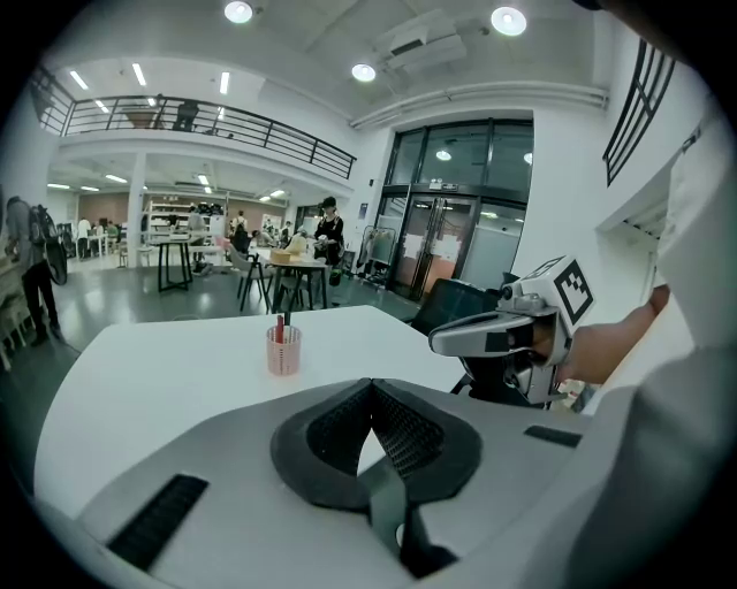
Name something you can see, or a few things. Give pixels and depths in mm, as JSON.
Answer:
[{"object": "red marker", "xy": [279, 330], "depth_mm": 396}]

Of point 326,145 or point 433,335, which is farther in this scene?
point 326,145

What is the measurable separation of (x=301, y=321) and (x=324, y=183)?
16.253 feet

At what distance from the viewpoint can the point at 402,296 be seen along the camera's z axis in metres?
4.33

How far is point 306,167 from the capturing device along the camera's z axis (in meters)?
3.75

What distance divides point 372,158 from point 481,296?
5178 mm

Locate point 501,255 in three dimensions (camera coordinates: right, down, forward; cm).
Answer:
(249.0, -71.3, 280.4)

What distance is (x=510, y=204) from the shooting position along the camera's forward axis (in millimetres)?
2555

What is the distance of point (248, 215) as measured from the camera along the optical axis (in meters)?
5.11

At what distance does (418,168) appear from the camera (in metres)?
3.78

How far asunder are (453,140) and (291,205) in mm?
5547

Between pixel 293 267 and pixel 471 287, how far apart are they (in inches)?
61.71

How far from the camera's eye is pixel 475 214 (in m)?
2.99

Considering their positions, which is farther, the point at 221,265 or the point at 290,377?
the point at 221,265

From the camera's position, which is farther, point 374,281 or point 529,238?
point 374,281

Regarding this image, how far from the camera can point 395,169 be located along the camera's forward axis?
4.36 meters

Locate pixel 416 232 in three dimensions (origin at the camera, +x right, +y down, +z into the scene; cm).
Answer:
(110.9, -145.6, 397.1)

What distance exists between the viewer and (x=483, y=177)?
2.80 metres
